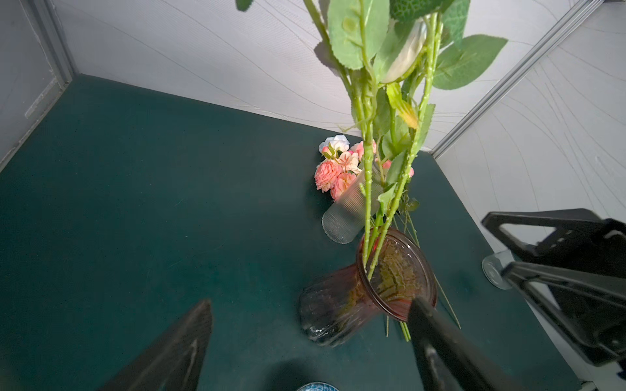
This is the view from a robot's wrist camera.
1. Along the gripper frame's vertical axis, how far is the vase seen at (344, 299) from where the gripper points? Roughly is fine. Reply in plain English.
For the arm to point straight at the vase seen at (344, 299), its up/down shift in the tool frame is 15 cm down.
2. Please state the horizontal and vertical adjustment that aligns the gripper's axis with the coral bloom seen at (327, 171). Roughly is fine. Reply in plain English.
Shift 4 cm to the right and 11 cm down.
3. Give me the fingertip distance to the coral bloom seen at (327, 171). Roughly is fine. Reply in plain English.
roughly 43 cm
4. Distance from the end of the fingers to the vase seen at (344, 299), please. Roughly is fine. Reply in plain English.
20 cm, roughly.
